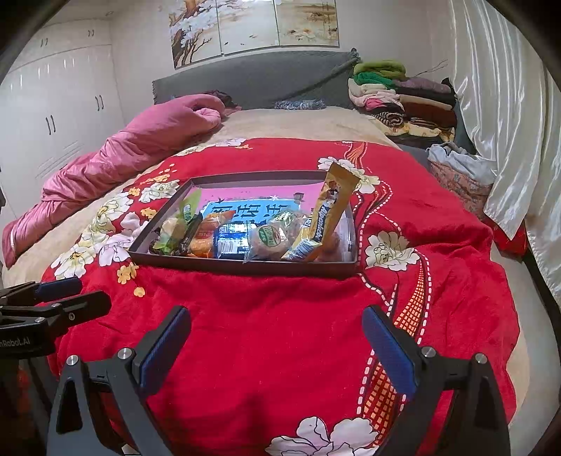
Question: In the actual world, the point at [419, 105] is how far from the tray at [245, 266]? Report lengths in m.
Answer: They're about 1.835 m apart.

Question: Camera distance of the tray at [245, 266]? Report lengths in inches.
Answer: Roughly 8.9 in from the viewpoint.

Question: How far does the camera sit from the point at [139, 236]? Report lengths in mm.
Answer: Maybe 282 mm.

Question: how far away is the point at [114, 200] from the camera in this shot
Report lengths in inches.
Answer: About 16.1 in.

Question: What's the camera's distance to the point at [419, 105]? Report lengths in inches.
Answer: Depth: 44.9 in.

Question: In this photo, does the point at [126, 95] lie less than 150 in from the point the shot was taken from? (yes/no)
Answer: Yes

